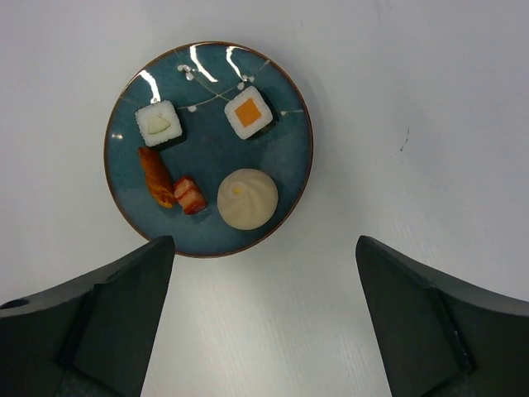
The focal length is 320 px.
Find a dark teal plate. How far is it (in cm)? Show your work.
Pixel: (197, 76)
Edges: (208, 42), (208, 256)
Size in the image = 256 - 42 = 214 px
Physical size ≈ 21.3 cm
Distance = focal length · physical size / size in the image = 320 · 21.3 / 214 = 31.9 cm
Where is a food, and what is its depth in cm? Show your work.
Pixel: (246, 198)
Edges: (217, 199), (277, 199)
Size in the image = 277 - 217 = 60 px
Physical size ≈ 5.5 cm
Distance = focal length · physical size / size in the image = 320 · 5.5 / 60 = 29.3 cm
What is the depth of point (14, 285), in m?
0.376
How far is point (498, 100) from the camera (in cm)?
30.5
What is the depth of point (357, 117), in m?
0.325
